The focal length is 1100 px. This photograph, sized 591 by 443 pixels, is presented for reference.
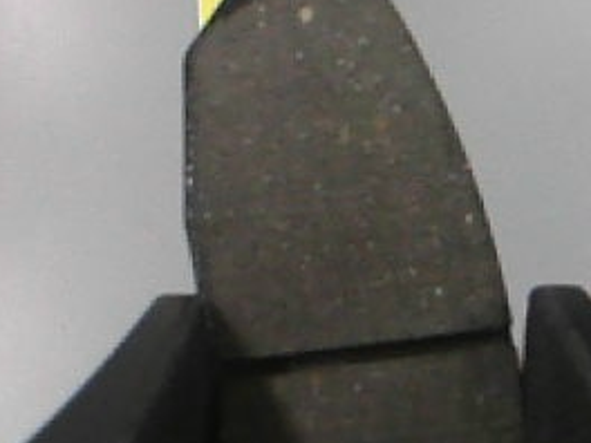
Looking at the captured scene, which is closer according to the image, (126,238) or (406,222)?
(406,222)

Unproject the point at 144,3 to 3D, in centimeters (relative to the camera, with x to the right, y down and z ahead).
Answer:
(-22.6, -32.5, 163.9)

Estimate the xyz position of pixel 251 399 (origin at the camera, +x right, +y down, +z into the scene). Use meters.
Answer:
(-0.005, 0.021, 0.134)

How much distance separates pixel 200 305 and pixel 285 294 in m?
0.010

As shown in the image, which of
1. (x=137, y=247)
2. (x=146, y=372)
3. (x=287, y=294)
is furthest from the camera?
(x=137, y=247)

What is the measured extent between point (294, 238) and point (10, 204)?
1324mm

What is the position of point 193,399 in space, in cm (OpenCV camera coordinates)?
(-1.1, 1.9, 12.6)

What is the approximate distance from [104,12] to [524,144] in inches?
25.41

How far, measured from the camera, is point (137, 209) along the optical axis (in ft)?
4.611

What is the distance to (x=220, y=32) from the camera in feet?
0.508

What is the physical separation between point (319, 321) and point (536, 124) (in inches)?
55.19

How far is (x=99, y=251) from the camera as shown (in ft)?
4.491

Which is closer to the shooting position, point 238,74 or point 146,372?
point 146,372

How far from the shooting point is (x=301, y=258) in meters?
0.139

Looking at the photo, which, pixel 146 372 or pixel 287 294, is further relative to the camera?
pixel 287 294

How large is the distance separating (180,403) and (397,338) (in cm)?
2.9

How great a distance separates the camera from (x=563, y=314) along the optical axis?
0.123 meters

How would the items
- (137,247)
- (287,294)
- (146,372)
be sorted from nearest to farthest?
(146,372)
(287,294)
(137,247)

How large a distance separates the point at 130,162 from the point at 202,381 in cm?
134.2

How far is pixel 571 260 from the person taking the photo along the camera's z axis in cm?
135.3

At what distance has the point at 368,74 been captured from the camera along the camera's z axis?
0.493ft

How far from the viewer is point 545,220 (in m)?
1.392

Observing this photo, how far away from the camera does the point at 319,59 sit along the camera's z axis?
151 millimetres
